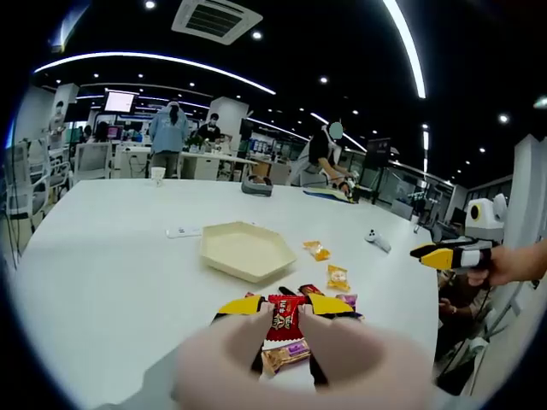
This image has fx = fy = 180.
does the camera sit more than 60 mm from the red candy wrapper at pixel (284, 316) yes
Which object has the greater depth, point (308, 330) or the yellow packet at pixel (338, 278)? the yellow packet at pixel (338, 278)
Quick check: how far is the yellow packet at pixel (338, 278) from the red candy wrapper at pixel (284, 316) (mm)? roughly 284 mm
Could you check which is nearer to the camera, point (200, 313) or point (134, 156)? point (200, 313)
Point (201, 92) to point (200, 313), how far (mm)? roughly 6189 mm
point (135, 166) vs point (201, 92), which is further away point (201, 92)
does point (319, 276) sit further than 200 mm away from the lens yes
